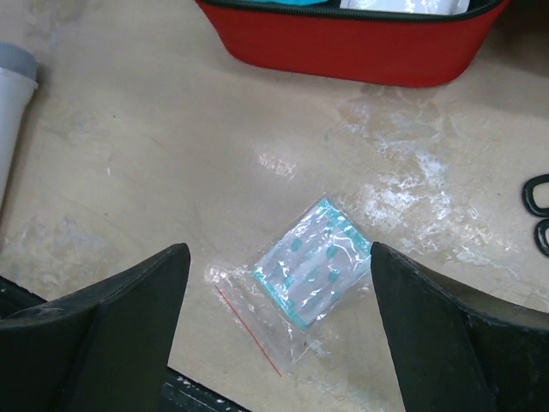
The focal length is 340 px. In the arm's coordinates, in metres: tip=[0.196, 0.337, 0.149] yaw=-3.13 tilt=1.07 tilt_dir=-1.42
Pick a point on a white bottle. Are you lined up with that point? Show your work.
White bottle: at (18, 63)
Where the gripper would land if lowered vertically: (319, 260)
Offset right in the image ≈ -0.289 m
Offset up in the image ≈ 0.193 m
Image right, in the arm's axes = (cos(yaw), sin(yaw)) = (cos(-3.13), sin(-3.13)) = (-1.000, -0.012)
Image up, in the arm's axes = (-sin(yaw), cos(yaw)) = (0.012, -1.000)
Move = offset right * image right + offset up * image up = -0.289 * (-1.000, -0.012) + 0.193 * (0.012, -1.000) = (0.291, -0.190) m
Target = tip + move = (0.196, 0.337) + (0.291, -0.190) = (0.487, 0.147) m
Length of the move = sqrt(0.291^2 + (-0.190)^2) = 0.348 m
Lined up (within 0.02 m)? 0.348 >= 0.02, so no
